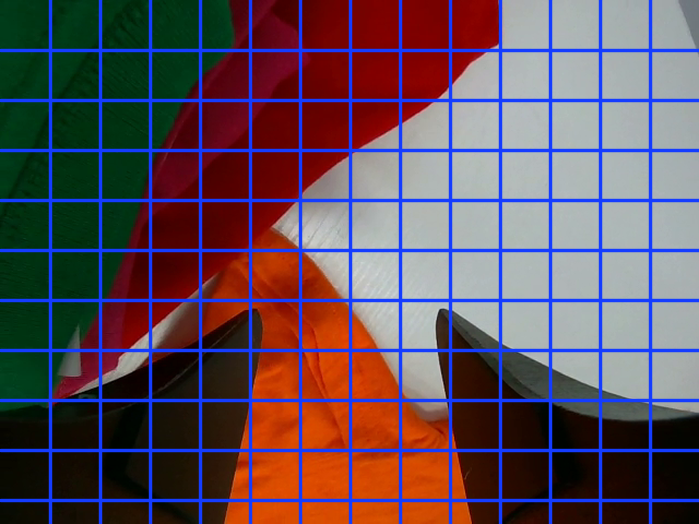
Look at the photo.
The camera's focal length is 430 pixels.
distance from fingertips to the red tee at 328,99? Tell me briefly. About 7.4cm straight-line.
